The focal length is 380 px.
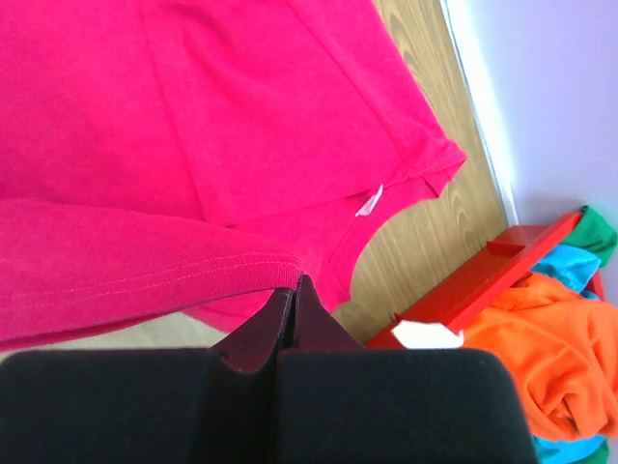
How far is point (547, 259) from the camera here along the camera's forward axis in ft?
1.25

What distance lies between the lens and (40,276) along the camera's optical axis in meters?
0.19

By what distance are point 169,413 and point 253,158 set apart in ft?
0.94

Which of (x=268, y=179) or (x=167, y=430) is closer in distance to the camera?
(x=167, y=430)

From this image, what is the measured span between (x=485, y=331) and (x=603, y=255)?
0.16 meters

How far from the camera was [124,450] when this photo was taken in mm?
29

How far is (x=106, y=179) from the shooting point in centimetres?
26.4

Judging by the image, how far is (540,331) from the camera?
1.123ft

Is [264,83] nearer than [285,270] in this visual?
No

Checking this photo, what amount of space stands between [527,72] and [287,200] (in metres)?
0.28

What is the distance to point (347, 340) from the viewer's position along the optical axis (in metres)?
0.08

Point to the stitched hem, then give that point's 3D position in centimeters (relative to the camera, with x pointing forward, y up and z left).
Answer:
[194,275], at (17.4, -1.9, 5.4)

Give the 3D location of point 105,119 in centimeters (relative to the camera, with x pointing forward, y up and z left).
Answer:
(26.0, 7.9, 14.3)

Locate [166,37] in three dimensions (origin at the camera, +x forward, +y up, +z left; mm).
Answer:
(268, 140, 103)

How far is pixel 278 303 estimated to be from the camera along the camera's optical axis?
112 millimetres

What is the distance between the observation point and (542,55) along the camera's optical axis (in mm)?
359

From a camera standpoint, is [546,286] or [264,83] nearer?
[264,83]

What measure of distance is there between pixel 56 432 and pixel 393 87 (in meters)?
0.37
